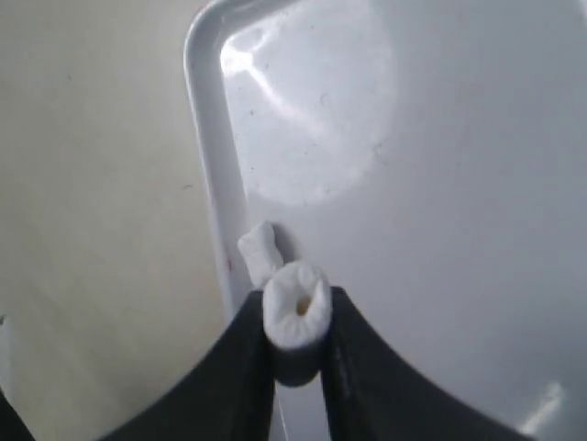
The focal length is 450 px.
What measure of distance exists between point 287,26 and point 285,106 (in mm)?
38

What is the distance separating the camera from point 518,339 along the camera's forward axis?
0.17m

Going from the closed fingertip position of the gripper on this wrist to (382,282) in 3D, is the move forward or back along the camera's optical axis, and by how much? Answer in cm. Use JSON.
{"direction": "forward", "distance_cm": 7.1}

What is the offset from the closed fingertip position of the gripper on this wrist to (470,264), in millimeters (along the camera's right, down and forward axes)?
(66, -10, 53)

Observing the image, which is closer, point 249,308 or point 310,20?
point 249,308

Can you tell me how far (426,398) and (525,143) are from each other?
0.12 metres

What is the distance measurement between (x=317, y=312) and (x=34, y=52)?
0.33 m

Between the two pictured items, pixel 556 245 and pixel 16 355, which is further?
pixel 16 355

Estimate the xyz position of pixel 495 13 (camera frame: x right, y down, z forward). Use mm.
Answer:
(76, -70, 170)

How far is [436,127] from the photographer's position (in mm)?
181

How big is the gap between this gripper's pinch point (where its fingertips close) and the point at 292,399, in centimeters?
11.2

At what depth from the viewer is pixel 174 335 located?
25.6 centimetres

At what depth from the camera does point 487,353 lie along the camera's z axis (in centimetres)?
17.0

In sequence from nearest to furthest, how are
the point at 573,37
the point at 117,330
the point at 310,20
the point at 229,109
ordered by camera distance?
1. the point at 573,37
2. the point at 310,20
3. the point at 229,109
4. the point at 117,330

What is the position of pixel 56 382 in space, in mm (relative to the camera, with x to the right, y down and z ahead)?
(-162, 125, 314)

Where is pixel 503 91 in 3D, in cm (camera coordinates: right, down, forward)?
(7.8, -4.0, 16.8)

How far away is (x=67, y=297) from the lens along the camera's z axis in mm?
307

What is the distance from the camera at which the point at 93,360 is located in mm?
293

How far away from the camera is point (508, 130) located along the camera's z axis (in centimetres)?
16.7

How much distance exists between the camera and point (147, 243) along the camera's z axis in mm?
268

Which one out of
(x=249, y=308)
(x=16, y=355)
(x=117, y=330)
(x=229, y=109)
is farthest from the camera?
(x=16, y=355)

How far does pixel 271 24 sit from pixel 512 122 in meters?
0.12

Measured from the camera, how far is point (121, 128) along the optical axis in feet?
0.92

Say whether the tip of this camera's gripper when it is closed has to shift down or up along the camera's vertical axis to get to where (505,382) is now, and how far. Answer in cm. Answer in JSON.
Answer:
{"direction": "down", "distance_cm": 3.3}

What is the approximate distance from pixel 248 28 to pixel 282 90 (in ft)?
0.13
